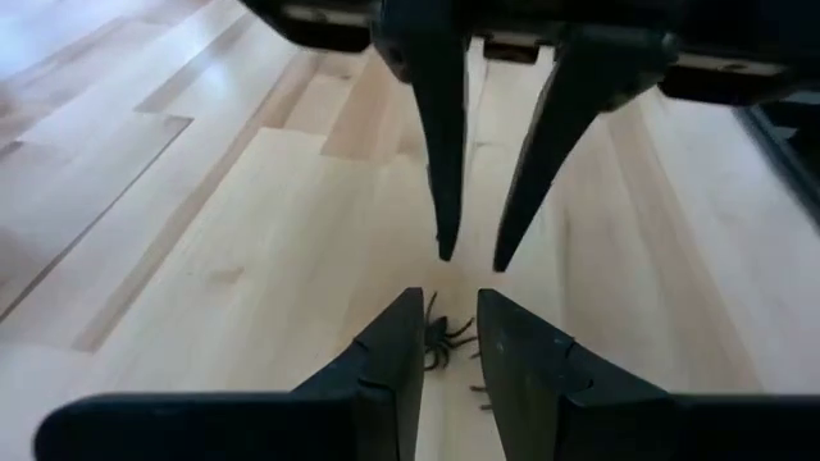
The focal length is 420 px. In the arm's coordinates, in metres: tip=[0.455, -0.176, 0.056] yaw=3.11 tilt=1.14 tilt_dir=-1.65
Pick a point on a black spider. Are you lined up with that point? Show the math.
Black spider: pixel (449, 345)
Where the gripper would land if lowered vertically: (427, 397)
Error right in the image: about 0.008 m
Error up in the image: about 0.020 m
Image right, in the arm's axes = (cos(yaw), sin(yaw)) = (cos(3.11), sin(3.11)) = (-1.000, 0.032)
Image up, in the arm's axes = (-sin(yaw), cos(yaw)) = (-0.032, -1.000)
Move = error right * image right + error up * image up = 0.008 * (-1.000, 0.032) + 0.020 * (-0.032, -1.000) = (-0.009, -0.020) m
New position = tip + move = (0.455, -0.176) + (-0.009, -0.020) = (0.446, -0.196) m
Distance to move = sqrt((-0.009)^2 + (-0.020)^2) = 0.022 m
Lined up (within 0.02 m)? 0.022 >= 0.02, so no
